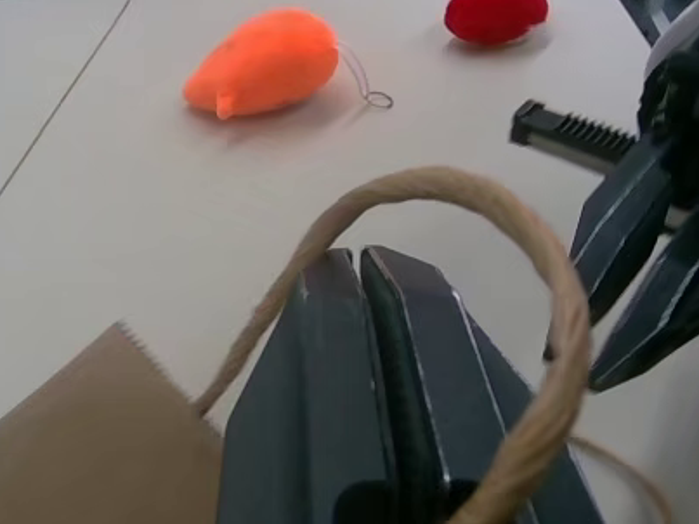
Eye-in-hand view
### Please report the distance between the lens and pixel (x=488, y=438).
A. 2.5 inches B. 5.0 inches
A

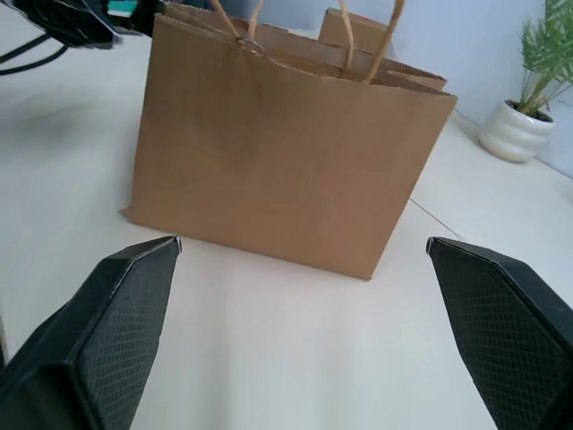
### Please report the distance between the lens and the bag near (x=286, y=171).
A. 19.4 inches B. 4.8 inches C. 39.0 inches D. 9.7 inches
D

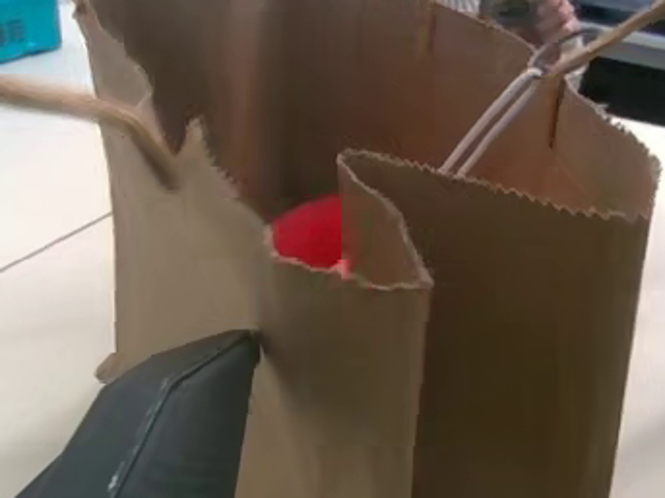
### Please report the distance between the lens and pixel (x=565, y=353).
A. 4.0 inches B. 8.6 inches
A

